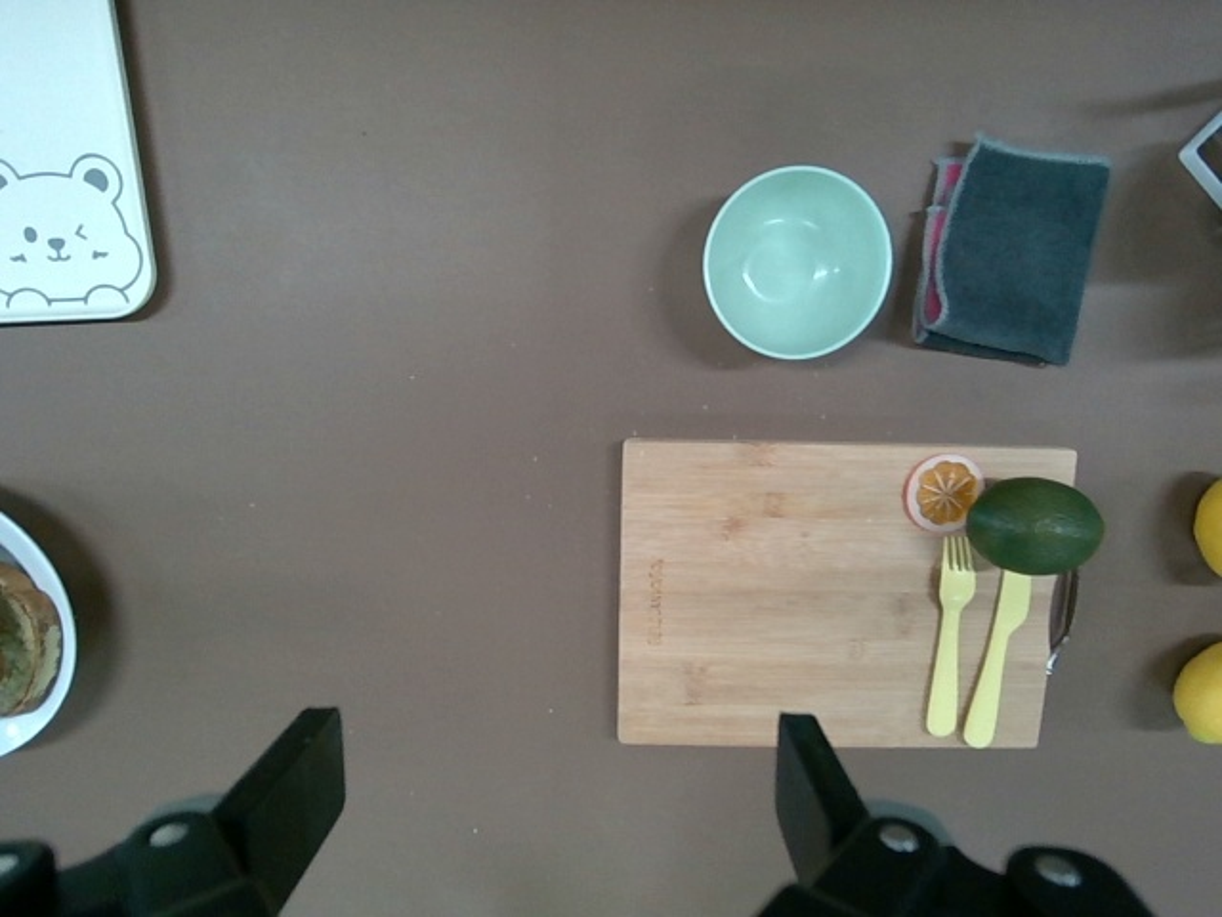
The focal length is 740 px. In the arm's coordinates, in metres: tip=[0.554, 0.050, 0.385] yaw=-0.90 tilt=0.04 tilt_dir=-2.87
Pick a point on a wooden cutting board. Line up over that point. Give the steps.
Wooden cutting board: pixel (778, 574)
Spot straight below the gripper: (604, 462)
Gap right in the image ≈ 0.127 m
Gap up in the image ≈ -0.083 m
Image right, in the arm's axes = (cos(yaw), sin(yaw)) = (cos(-0.90), sin(-0.90)) = (0.622, -0.783)
Image up, in the arm's axes = (-sin(yaw), cos(yaw)) = (0.783, 0.622)
Move = gap right × image right + gap up × image up = 0.127 × (0.622, -0.783) + (-0.083) × (0.783, 0.622) = (0.014, -0.151) m
Target = tip + move = (0.554, 0.050) + (0.014, -0.151) = (0.568, -0.101) m
Distance to move = √(0.014² + (-0.151)²) = 0.152 m
Lined up already (within 0.02 m)? 0.152 ≥ 0.02, so no
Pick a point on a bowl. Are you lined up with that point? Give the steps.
Bowl: pixel (799, 239)
Spot straight below the gripper: (604, 462)
Gap right in the image ≈ 0.135 m
Gap up in the image ≈ 0.154 m
Image right, in the arm's axes = (cos(yaw), sin(yaw)) = (cos(-0.90), sin(-0.90)) = (0.622, -0.783)
Image up, in the arm's axes = (-sin(yaw), cos(yaw)) = (0.783, 0.622)
Move = gap right × image right + gap up × image up = 0.135 × (0.622, -0.783) + 0.154 × (0.783, 0.622) = (0.205, -0.010) m
Target = tip + move = (0.554, 0.050) + (0.205, -0.010) = (0.759, 0.040) m
Distance to move = √(0.205² + (-0.010)²) = 0.205 m
Lined up (within 0.02 m)? 0.205 ≥ 0.02, so no
